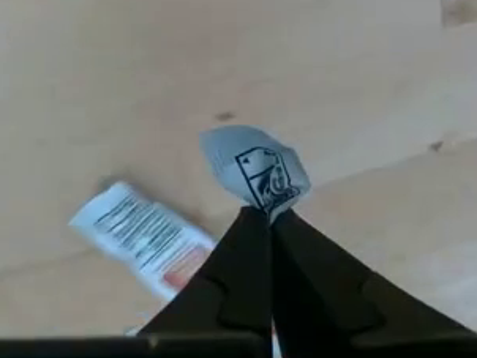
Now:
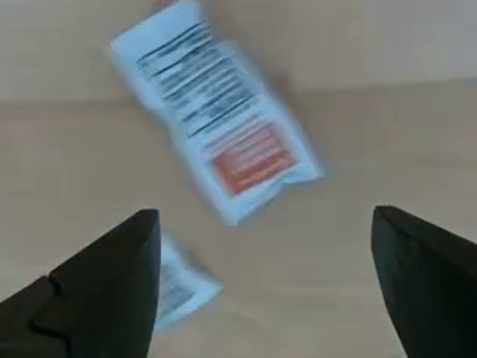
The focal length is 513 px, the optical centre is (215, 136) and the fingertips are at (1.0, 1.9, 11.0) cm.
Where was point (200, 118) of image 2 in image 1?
[147, 252]
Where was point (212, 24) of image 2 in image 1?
[138, 192]
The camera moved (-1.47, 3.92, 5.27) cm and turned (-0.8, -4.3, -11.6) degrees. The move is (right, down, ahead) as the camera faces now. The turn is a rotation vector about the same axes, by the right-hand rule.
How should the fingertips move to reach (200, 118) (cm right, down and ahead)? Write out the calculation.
In image 1: (147, 252)
Lens distortion: small
Corrected for the turn = (147, 252) rotated by (0.8, 4.3, 11.6) degrees = (165, 232)
Disparity in y = 232 - 118 = 114 px
Pixels from centre = 232 - 136 = 96 px
Depth = (focal length * move down - pixels from centre * move ahead) / disparity = (513 * 3.92 - 96 * 5.27) / 114 = (2010.96 - 505.92) / 114 = 1505.04 / 114 = 13.2 cm
Right of the camera = (x - centre x) * depth / focal length = (200 - 215) * 13.2 / 513 = -0.4 cm
Down from the camera = (y - centre y) * depth / focal length = (118 - 136) * 13.2 / 513 = -0.5 cm
Offset = (right, down, depth) - fingertips = (-0.4, -0.5, 13.2) - (1.0, 1.9, 11.0) = (-1.4, -2.4, 2.2) cm
Between the fingers? no
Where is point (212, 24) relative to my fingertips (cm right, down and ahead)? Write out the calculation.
In image 1: (138, 192)
Lens distortion: small
Corrected for the turn = (138, 192) rotated by (0.8, 4.3, 11.6) degrees = (168, 172)
Disparity in y = 172 - 24 = 148 px
Pixels from centre = 172 - 136 = 36 px
Depth = (focal length * move down - pixels from centre * move ahead) / disparity = (513 * 3.92 - 36 * 5.27) / 148 = (2010.96 - 189.72) / 148 = 1821.24 / 148 = 12.3 cm
Right of the camera = (x - centre x) * depth / focal length = (212 - 215) * 12.3 / 513 = -0.1 cm
Down from the camera = (y - centre y) * depth / focal length = (24 - 136) * 12.3 / 513 = -2.7 cm
Offset = (right, down, depth) - fingertips = (-0.1, -2.7, 12.3) - (1.0, 1.9, 11.0) = (-1.1, -4.6, 1.3) cm
Between the fingers? no
